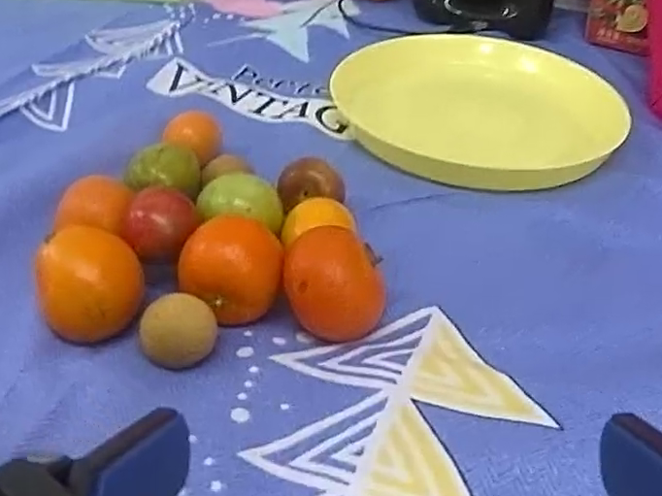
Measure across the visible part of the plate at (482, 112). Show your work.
True size ≈ 18.0 cm
Opposite edges: (330, 89), (627, 136)
Apparent size = sqrt((627 - 330)^2 + (136 - 89)^2) = 301 px
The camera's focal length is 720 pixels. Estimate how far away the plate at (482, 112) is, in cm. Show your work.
Depth = focal length * true size / apparent size = 720 * 18.0 / 301 = 43.1 cm
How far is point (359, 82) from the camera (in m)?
0.455
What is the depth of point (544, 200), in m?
0.366
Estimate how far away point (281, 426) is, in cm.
21.7
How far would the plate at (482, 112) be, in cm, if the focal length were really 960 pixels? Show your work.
Depth = focal length * true size / apparent size = 960 * 18.0 / 301 = 57.4 cm
